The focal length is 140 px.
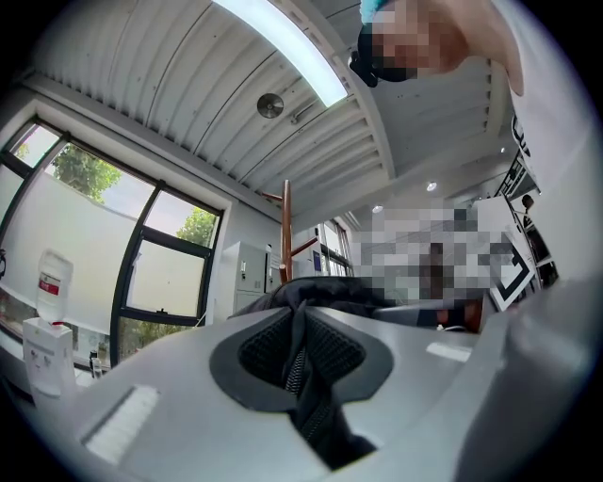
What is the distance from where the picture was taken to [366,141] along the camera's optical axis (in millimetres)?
1510

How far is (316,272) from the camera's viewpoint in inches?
124.52

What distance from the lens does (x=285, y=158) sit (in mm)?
1710

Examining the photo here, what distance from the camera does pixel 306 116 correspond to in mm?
1223

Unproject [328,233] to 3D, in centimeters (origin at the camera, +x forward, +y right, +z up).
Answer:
(546.1, 114.8, 19.8)

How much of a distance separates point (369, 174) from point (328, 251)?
10.859ft

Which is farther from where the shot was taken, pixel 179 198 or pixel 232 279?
pixel 179 198

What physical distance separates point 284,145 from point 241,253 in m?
1.346

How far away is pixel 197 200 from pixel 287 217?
1.996 m

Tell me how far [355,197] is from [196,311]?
2.733 metres

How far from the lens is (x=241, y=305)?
1.104m

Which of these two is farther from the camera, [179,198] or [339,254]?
[339,254]

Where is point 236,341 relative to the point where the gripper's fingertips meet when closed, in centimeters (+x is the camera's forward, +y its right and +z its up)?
(-4.7, -4.1, -0.1)

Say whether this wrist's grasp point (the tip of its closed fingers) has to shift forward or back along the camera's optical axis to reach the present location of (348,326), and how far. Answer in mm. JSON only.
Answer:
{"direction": "back", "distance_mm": 41}

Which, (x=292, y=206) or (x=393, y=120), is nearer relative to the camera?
(x=393, y=120)

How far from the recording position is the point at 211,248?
68.68 inches

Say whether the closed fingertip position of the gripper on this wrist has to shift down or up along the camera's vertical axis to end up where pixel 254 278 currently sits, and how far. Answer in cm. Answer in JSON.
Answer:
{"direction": "down", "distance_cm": 32.5}

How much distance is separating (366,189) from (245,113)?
1.925 metres

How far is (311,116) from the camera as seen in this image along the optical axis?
4.021 ft

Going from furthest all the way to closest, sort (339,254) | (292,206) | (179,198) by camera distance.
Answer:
(339,254), (292,206), (179,198)

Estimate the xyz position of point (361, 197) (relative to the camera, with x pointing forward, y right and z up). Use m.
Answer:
(2.089, 0.985, 0.661)

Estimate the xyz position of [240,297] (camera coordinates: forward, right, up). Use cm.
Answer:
(112.9, -50.2, -50.3)

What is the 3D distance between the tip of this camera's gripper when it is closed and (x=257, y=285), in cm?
132.6

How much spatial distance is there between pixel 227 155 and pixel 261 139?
507 millimetres

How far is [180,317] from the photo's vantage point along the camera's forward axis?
1187 millimetres

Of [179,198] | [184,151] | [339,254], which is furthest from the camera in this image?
[339,254]

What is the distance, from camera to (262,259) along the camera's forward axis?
1.463 metres
